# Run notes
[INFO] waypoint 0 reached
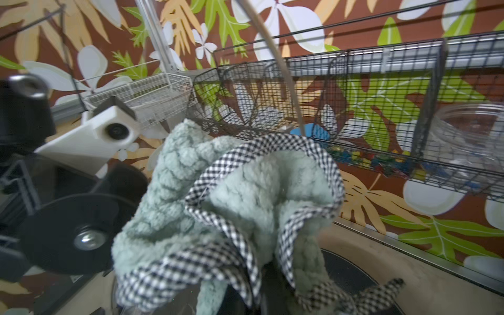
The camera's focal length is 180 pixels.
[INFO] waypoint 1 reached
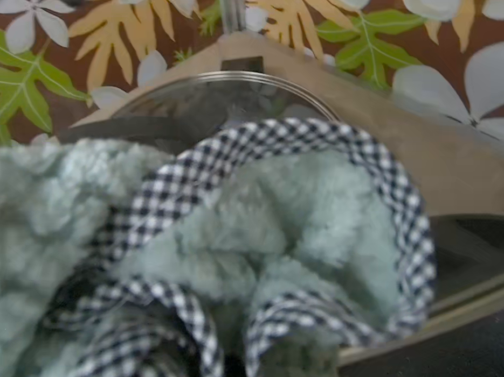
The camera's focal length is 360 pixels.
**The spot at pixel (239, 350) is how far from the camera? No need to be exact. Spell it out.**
Eight centimetres.

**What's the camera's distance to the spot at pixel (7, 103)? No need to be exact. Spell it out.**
Fifty-four centimetres.

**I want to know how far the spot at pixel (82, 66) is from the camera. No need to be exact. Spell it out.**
Fifty-nine centimetres.

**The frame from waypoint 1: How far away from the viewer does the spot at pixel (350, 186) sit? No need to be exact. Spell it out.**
Eight centimetres.

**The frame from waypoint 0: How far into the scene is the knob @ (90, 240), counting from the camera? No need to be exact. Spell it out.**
Eleven centimetres.

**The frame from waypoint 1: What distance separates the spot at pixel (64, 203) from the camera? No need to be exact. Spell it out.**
Six centimetres.

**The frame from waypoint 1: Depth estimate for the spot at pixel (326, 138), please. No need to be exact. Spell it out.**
Eight centimetres.

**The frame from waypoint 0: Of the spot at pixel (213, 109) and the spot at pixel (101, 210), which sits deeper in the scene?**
The spot at pixel (213, 109).

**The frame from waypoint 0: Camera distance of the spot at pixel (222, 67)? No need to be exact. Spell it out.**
Forty-eight centimetres.

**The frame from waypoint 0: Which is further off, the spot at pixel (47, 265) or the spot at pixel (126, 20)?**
The spot at pixel (126, 20).

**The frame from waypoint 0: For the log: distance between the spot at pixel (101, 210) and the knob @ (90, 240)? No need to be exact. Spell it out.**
Two centimetres.

